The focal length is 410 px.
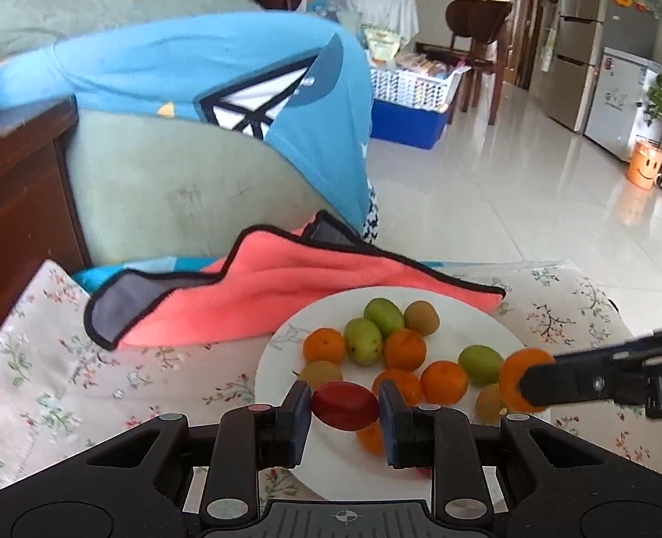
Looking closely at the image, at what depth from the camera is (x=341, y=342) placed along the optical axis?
27.7cm

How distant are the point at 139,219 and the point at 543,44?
389.1cm

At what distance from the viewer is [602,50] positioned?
6.799ft

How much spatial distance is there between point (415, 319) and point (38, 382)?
29.7 cm

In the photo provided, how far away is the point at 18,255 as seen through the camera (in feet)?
0.915

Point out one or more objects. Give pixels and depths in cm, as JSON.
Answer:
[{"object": "white plate", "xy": [477, 320], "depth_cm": 31.8}, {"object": "orange", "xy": [516, 373], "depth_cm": 16.3}, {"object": "red tomato", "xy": [346, 404], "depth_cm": 13.6}, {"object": "pink towel", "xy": [260, 291], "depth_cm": 31.7}]

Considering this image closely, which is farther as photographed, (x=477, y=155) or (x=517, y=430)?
(x=477, y=155)

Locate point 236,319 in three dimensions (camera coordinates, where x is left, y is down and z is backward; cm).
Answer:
(7.4, 3.9, -30.9)

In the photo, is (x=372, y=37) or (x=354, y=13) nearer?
(x=372, y=37)

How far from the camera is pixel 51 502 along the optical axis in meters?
0.049

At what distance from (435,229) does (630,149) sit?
1884 mm

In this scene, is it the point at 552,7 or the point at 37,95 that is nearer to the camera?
the point at 37,95

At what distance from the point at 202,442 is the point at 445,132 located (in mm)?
2167

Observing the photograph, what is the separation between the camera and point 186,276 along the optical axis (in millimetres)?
338

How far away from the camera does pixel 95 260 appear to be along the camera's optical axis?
1.385ft

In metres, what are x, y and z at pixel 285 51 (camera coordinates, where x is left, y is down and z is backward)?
(0.040, -0.185, -0.310)

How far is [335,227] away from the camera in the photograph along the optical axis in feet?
1.304

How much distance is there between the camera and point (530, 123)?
2.546 metres
